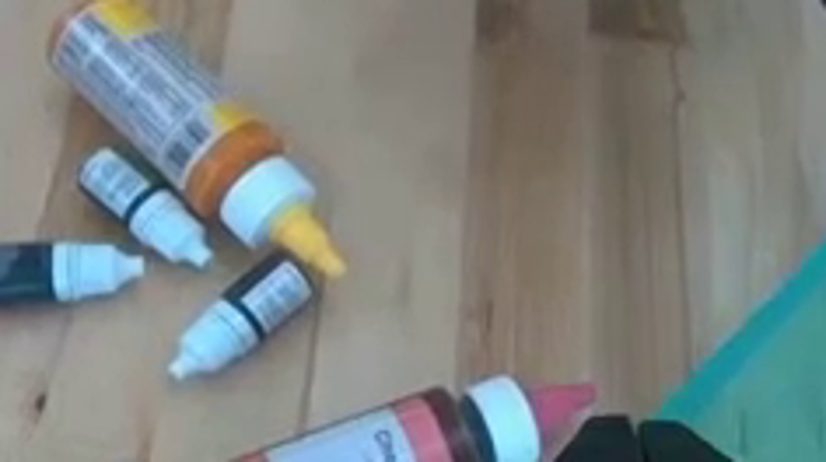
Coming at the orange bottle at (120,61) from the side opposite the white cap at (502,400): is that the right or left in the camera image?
left
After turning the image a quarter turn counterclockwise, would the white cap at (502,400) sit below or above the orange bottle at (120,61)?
above
